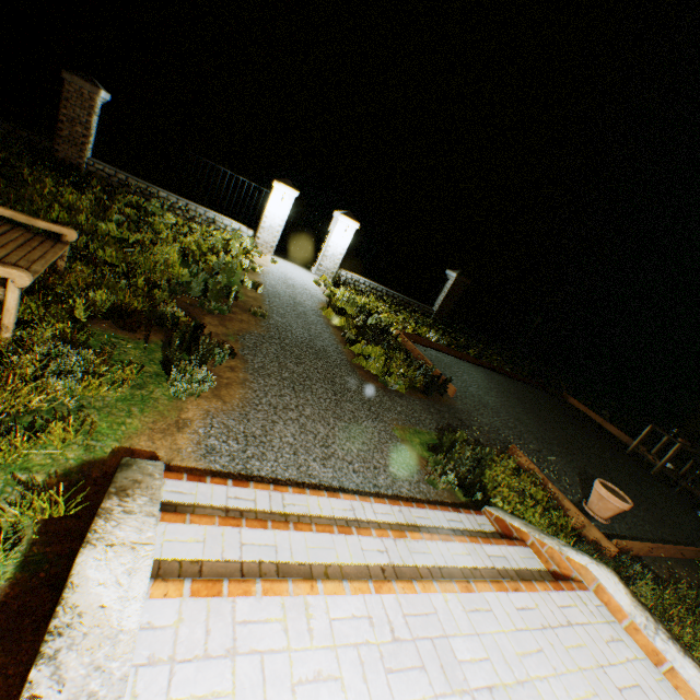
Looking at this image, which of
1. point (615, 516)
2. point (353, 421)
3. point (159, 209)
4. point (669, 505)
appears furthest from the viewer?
point (159, 209)

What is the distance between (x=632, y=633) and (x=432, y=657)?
72.5 inches

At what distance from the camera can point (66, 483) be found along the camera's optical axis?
2.28 m

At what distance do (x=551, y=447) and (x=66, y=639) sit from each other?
25.4 feet

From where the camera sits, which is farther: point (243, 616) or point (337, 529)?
point (337, 529)

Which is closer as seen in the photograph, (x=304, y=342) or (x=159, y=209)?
(x=304, y=342)

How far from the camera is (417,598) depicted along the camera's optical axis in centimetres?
199

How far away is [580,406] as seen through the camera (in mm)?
12391

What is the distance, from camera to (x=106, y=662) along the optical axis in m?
1.09

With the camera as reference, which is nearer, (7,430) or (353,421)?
(7,430)

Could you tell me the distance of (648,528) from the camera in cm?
571

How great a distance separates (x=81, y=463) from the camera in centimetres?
245

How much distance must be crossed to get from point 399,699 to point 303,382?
367 centimetres

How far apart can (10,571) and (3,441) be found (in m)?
0.81

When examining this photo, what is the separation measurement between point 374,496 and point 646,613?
2212mm

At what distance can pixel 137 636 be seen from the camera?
46.4 inches

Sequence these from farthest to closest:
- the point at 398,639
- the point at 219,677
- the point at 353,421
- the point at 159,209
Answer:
the point at 159,209
the point at 353,421
the point at 398,639
the point at 219,677

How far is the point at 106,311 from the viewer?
162 inches

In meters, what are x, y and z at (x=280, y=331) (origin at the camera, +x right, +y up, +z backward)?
(-1.24, 0.32, -6.27)

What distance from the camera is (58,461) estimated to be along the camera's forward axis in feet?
7.84

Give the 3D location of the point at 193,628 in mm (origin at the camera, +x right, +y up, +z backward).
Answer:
(-626, -1111, -1396)

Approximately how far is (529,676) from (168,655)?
1844 mm

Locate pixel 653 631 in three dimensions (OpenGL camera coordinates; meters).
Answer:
(2.11, -1.95, -2.43)
